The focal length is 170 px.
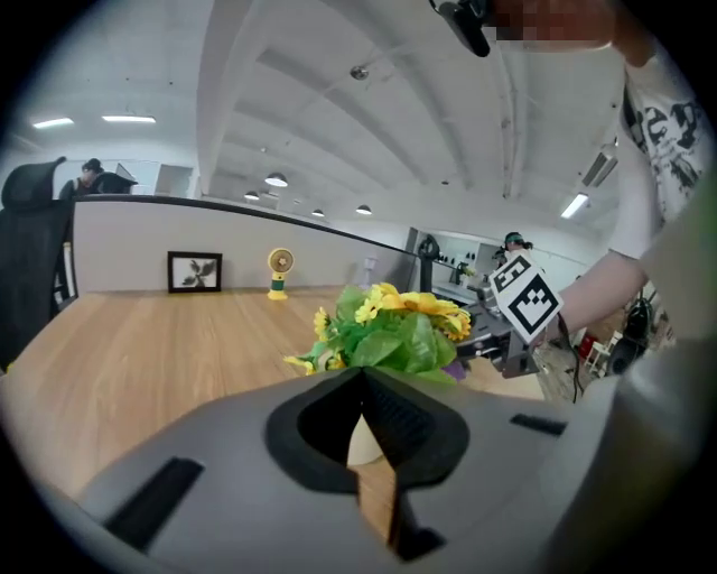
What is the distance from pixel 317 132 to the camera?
3027mm

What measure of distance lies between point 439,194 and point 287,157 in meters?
4.769

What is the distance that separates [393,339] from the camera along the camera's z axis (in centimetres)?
12.0

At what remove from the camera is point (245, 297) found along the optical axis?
42.2 cm

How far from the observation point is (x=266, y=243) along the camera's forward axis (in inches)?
20.08

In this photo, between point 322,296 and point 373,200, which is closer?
point 322,296

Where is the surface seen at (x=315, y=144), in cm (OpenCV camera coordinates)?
(-109.7, -351.1, 341.4)

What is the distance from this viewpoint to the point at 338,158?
3983 millimetres

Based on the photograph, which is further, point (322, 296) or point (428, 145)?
point (428, 145)

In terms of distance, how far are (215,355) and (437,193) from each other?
20.234 feet

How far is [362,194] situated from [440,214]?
300.4 cm

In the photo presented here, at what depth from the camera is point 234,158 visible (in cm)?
360.7

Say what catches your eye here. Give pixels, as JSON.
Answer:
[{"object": "pale pot", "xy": [361, 443]}]

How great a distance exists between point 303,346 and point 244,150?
569.5cm

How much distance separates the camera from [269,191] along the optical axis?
5267mm

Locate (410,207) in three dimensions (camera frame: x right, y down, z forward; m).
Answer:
(1.753, -2.637, 5.360)

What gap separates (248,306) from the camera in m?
0.377

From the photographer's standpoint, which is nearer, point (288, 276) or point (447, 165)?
point (288, 276)
